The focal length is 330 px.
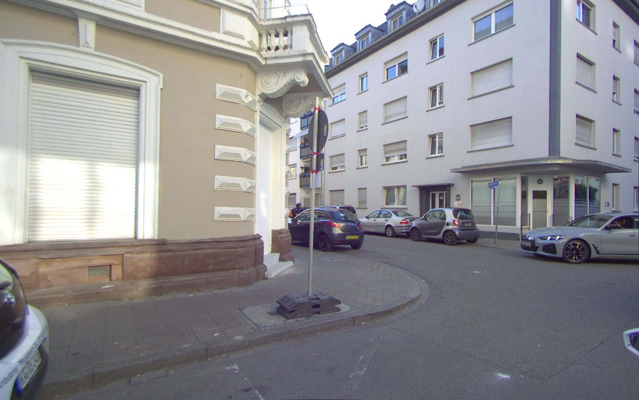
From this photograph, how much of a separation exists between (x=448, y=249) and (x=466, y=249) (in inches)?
29.0

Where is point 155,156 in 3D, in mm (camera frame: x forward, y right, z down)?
(5437, -2764, -729)

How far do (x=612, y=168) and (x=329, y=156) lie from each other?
18.4 metres

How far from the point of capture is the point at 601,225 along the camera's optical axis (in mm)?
9471

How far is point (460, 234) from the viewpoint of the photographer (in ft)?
45.1

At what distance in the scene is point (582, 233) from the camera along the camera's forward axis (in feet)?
30.6

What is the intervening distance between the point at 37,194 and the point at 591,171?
2099cm

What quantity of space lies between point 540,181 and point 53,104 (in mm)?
17991

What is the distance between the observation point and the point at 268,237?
325 inches

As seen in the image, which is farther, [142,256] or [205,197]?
[205,197]

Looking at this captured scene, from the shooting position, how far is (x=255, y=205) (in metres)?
7.04

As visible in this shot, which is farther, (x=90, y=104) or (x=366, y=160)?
(x=366, y=160)

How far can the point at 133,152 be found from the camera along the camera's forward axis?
5.53 m

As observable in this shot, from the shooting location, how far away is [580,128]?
1593 cm

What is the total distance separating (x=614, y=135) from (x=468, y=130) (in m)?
8.33

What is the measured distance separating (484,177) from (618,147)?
27.7ft

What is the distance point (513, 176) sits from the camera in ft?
50.4

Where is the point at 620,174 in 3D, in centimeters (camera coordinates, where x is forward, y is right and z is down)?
(1841, 1679, -150)

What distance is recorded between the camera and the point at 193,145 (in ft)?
18.8

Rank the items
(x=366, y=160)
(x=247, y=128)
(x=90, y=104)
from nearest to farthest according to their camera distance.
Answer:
(x=90, y=104)
(x=247, y=128)
(x=366, y=160)

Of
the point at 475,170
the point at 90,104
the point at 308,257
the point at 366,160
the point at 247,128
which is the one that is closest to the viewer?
the point at 90,104

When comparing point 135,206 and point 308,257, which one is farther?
point 308,257

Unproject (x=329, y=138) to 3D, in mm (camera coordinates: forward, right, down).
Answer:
(27810, 687, -5217)
